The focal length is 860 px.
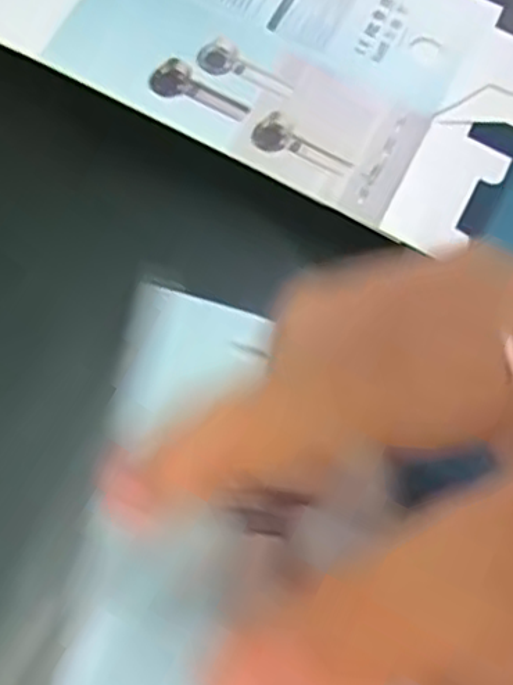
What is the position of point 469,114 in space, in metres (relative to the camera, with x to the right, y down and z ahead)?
(0.092, -0.099, 0.365)

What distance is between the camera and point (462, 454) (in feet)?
0.423

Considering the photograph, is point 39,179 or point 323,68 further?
point 39,179

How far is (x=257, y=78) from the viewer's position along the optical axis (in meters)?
0.362

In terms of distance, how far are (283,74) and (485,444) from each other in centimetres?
26.8

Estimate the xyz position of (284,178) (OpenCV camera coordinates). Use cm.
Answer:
(1.2, -6.8, 35.1)

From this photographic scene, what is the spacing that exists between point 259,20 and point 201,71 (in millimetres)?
37

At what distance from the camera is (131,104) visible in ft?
1.173

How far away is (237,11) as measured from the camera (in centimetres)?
37.1

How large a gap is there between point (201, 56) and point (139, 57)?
2.7 cm

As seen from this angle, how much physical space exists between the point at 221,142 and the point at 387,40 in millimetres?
91

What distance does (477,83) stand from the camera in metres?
0.370

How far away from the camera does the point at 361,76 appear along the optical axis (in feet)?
1.202

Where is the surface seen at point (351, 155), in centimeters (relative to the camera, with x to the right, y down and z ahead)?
(4.0, -7.8, 35.4)

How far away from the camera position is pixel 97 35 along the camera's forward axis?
36.6 centimetres

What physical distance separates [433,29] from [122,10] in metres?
0.139

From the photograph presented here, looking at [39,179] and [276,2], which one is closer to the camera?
[276,2]

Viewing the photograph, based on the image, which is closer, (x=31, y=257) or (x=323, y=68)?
(x=323, y=68)

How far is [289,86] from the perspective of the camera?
1.182 feet

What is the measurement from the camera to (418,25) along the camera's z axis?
1.230 feet
